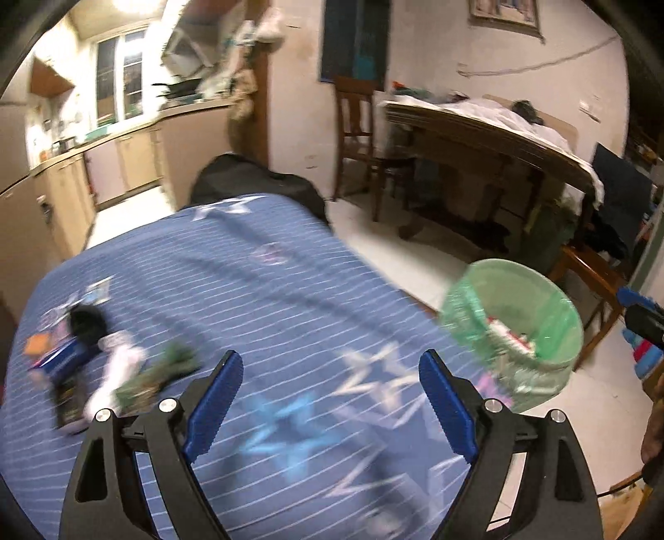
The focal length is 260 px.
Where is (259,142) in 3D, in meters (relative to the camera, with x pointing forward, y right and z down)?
(1.306, -0.429, -0.839)

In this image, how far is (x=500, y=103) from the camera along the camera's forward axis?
3.782ft

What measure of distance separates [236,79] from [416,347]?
160.7cm

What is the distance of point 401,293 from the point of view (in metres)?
0.268

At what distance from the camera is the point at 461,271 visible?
1190 mm

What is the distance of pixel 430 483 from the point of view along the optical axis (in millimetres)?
120

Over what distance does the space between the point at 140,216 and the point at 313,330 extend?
2253 millimetres

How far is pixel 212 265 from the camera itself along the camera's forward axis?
28.8cm

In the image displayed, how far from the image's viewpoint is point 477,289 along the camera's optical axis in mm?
416

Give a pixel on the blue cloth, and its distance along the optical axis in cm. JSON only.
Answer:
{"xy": [270, 299], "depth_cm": 25.0}

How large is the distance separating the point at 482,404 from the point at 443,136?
3.487 feet

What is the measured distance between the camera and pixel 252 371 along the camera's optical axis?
0.187 m

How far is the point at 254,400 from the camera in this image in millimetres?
167

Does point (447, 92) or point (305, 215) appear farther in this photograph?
point (447, 92)

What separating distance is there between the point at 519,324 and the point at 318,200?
1.141 metres

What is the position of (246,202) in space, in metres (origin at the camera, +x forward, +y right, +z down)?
(0.438, -0.158, -0.151)

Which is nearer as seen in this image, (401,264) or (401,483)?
(401,483)

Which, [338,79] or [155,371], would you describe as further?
[338,79]
